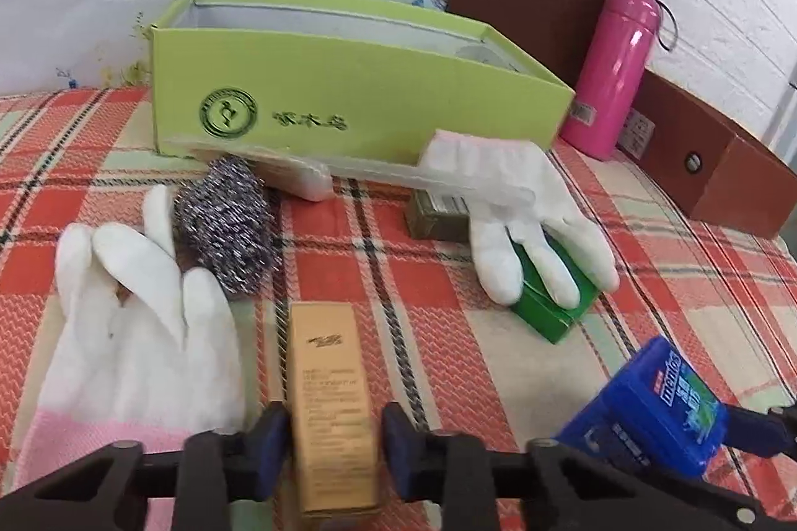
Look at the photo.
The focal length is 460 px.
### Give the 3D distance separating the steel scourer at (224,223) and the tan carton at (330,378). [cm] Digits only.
8.9

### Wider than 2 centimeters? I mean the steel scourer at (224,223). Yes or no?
yes

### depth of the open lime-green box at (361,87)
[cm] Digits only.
25.6

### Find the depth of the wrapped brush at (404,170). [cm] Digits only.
25.8

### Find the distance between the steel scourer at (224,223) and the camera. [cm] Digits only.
19.1

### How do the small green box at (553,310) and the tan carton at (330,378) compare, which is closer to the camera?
tan carton

